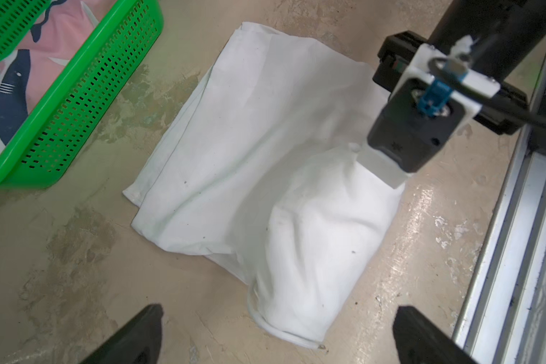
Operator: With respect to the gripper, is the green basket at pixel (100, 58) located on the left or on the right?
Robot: left
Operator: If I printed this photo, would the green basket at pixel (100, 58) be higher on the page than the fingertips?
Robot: yes
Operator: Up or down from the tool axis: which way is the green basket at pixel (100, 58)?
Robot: up
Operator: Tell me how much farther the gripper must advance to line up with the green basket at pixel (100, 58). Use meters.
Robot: 0.261
